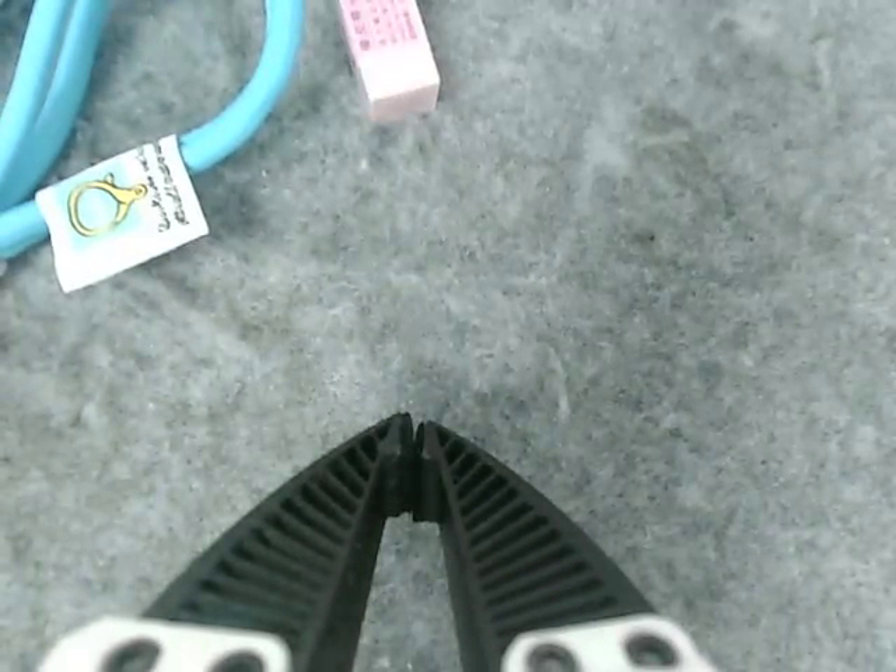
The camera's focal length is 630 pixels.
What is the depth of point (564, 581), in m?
0.086
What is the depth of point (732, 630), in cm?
13.8
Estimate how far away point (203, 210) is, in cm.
13.7
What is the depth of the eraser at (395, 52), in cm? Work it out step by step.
Physical size ~ 1.6 cm
Opposite edges: (353, 64), (428, 43)
Size in the image = sqrt((428 - 353)**2 + (64 - 43)**2) = 78 px
Depth = focal length * physical size / size in the image = 630 * 1.6 / 78 = 12.9 cm
